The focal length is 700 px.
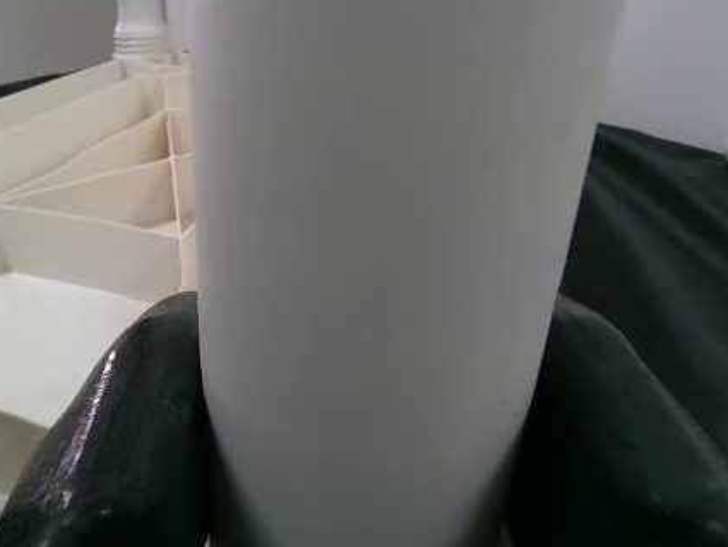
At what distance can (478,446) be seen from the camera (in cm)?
6.5

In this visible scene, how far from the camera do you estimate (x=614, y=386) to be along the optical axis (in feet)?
0.213

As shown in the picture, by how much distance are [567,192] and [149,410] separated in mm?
41

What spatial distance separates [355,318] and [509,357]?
0.015 m

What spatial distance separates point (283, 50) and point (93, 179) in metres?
0.297

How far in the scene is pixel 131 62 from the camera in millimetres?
610

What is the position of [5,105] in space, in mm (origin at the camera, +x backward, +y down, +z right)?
(-468, -120, -257)

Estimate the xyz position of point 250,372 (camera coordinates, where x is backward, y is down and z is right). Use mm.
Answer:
(-61, 9, -10)

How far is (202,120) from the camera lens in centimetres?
6.0

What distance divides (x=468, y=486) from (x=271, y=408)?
2.0 cm

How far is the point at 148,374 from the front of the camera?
62 millimetres

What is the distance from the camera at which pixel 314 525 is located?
0.064 meters

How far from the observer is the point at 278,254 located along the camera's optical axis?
57 millimetres

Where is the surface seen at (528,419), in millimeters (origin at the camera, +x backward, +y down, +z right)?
(-70, 14, 16)

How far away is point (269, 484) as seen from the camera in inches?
2.53

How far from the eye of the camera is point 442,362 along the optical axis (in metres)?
0.059

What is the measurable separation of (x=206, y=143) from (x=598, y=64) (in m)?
0.034

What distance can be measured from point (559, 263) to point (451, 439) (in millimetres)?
19
